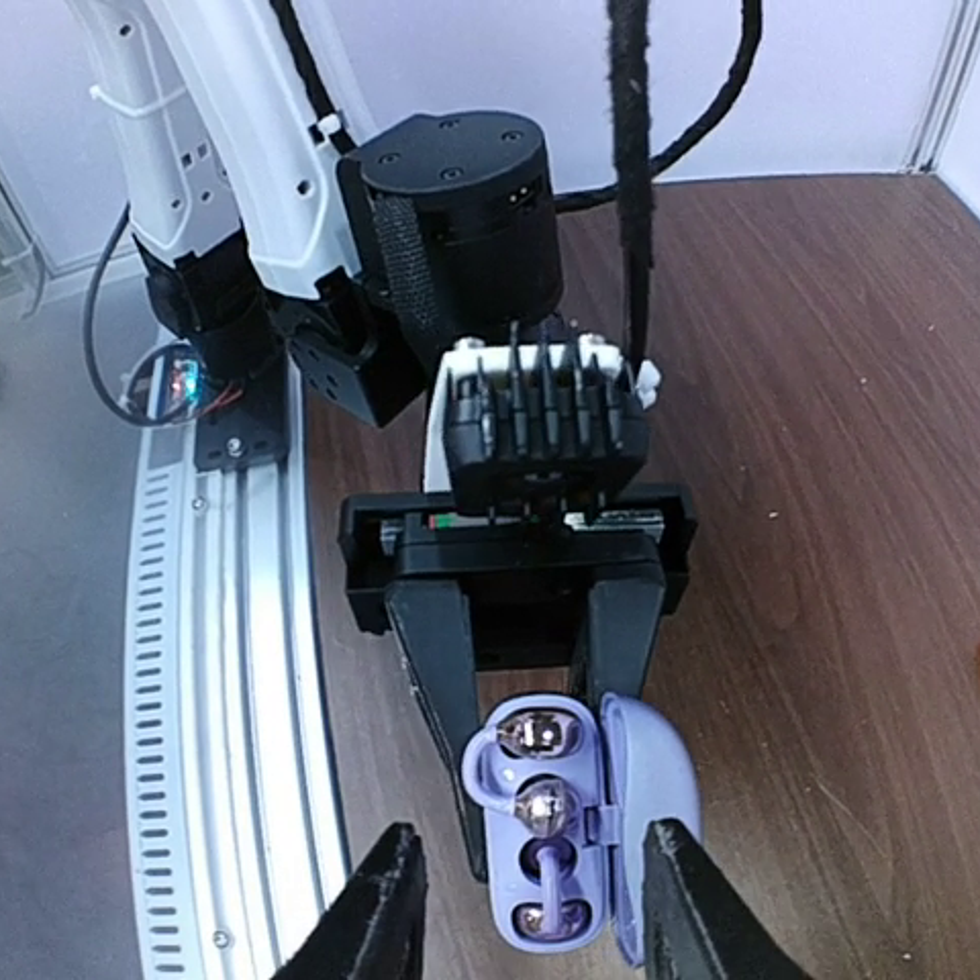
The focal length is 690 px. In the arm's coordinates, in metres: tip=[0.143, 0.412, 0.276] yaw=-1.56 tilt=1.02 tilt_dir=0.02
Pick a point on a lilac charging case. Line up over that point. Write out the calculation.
Lilac charging case: pixel (631, 780)
Going straight down, the gripper lands at: (538, 873)
Error right in the picture ~ 0.019 m
Error up in the picture ~ 0.018 m
Picture right, in the arm's axes = (cos(yaw), sin(yaw)) = (cos(-1.56), sin(-1.56)) = (0.011, -1.000)
Picture up, in the arm's axes = (-sin(yaw), cos(yaw)) = (1.000, 0.011)
Move = error right * picture right + error up * picture up = 0.019 * (0.011, -1.000) + 0.018 * (1.000, 0.011) = (0.018, -0.019) m
Goal = tip + move = (0.143, 0.412) + (0.018, -0.019) = (0.161, 0.393) m
Length of the move = sqrt(0.018**2 + (-0.019)**2) = 0.026 m
Already lined up (within 0.02 m)? 0.026 >= 0.02, so no
